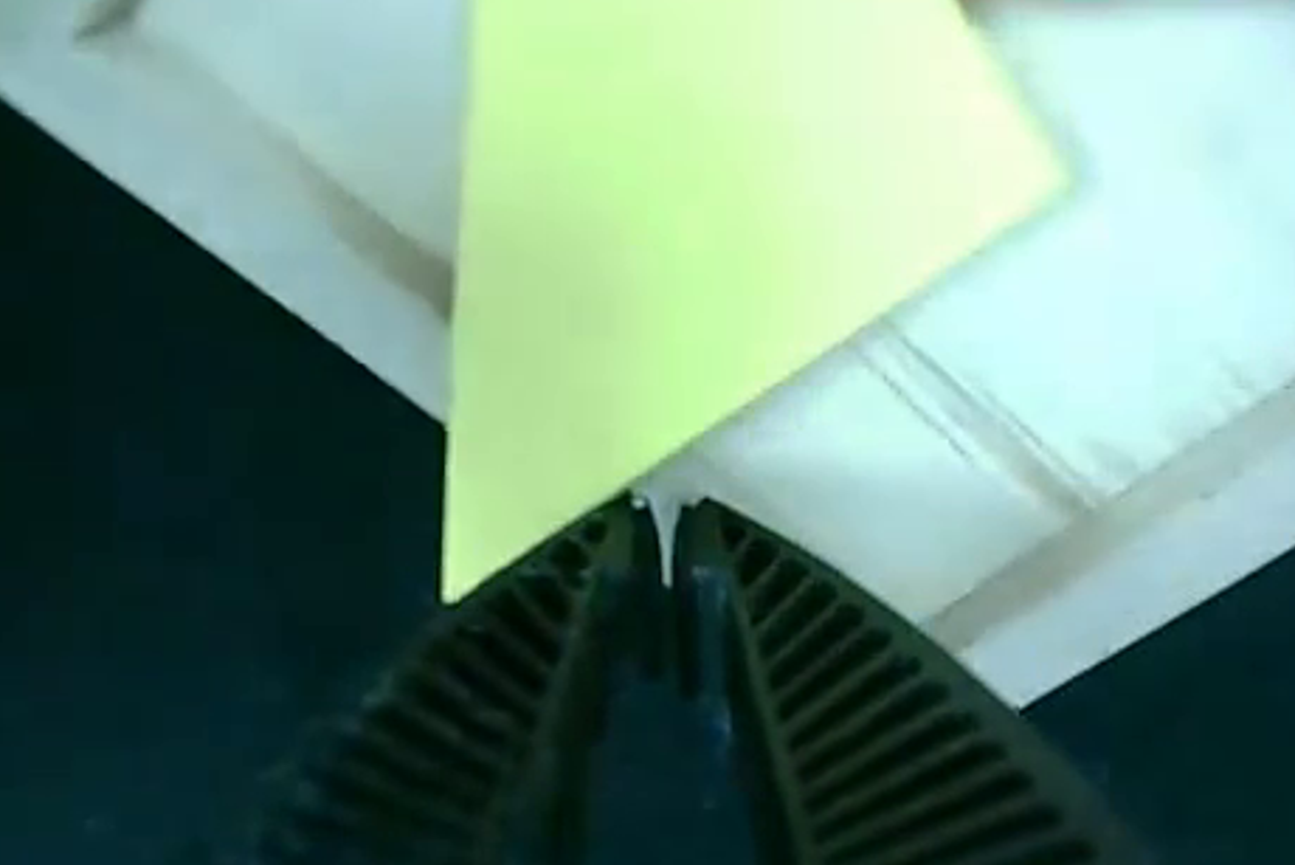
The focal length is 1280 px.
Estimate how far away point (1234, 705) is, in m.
0.146
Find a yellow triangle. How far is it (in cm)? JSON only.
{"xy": [744, 125], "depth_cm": 11.1}
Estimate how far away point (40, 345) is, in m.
0.133
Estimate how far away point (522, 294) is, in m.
0.123
